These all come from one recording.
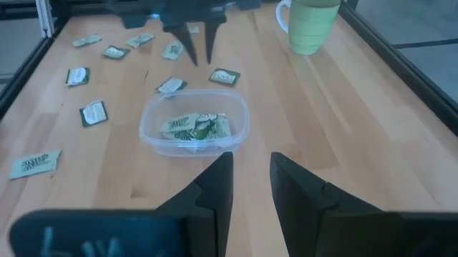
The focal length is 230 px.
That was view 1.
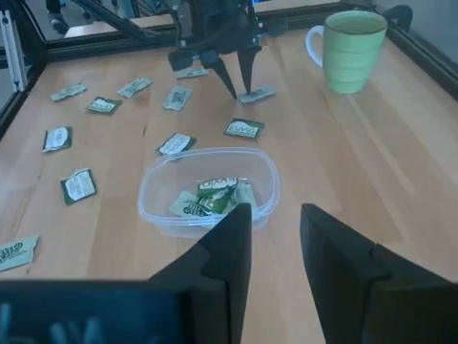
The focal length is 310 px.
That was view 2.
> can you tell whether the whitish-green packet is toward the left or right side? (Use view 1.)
left
